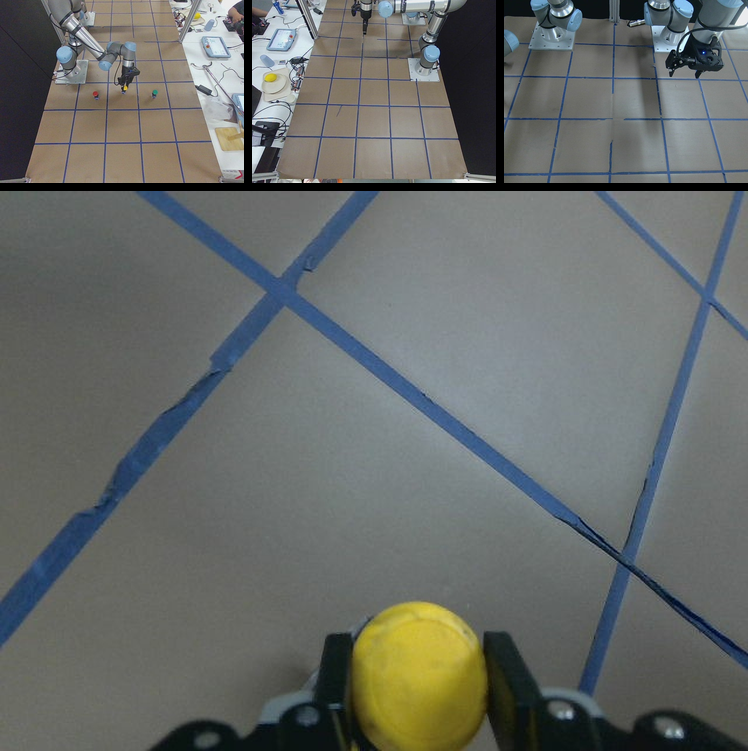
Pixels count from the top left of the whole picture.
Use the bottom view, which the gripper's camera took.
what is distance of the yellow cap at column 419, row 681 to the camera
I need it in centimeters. 14.3cm, roughly.
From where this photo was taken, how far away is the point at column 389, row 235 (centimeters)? 29.8cm.
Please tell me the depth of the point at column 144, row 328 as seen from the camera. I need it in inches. That's 9.1in.
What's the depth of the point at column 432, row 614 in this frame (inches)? Roughly 6.0in from the viewpoint.
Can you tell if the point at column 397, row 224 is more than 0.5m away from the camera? No.
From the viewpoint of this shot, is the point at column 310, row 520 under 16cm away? No.
